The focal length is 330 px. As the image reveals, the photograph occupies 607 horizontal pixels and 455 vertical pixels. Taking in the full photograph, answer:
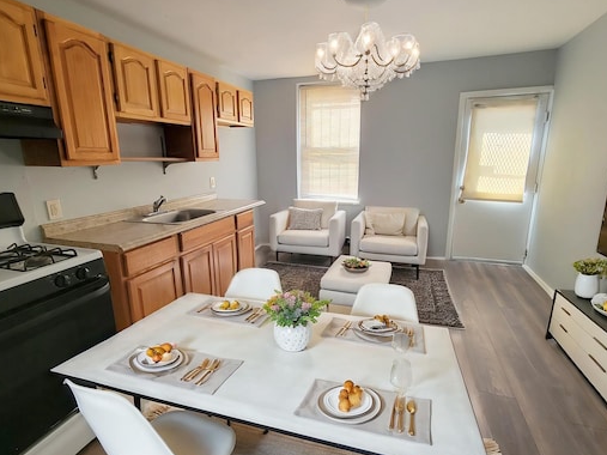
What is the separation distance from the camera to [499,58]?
3.82 m

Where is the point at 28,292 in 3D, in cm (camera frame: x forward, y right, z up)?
(142, -122, -29)

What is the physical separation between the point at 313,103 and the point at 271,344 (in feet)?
13.2

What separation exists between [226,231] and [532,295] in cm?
314

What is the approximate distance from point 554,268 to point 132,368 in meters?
3.80

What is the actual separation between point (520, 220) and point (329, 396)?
407 cm

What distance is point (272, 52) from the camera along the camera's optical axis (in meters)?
3.41

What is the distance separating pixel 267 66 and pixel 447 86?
2235 mm

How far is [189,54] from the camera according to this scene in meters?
3.36

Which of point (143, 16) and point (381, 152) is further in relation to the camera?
point (381, 152)

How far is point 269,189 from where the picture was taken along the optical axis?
5.05 m

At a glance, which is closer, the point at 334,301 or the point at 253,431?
the point at 253,431

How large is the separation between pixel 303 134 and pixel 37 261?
3778 mm

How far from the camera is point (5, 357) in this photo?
52.6 inches

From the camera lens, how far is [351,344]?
1318 millimetres

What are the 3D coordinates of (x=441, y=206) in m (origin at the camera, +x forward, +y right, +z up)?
(4.37, 1.82, 0.28)

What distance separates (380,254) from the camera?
3897 mm

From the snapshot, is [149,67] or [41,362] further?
[149,67]

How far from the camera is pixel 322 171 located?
4824 mm

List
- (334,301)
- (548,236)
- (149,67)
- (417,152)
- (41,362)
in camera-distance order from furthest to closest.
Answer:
(417,152), (548,236), (334,301), (149,67), (41,362)

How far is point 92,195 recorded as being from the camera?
2398 millimetres

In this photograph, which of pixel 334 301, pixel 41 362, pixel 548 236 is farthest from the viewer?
pixel 548 236

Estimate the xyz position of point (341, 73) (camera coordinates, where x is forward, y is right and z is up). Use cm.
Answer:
(235, 27, 111)
